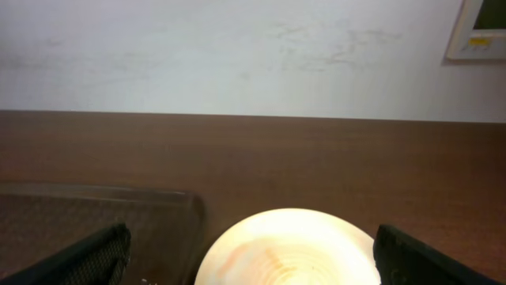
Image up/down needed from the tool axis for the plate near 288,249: down
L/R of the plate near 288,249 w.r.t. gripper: right
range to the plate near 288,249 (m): 0.28
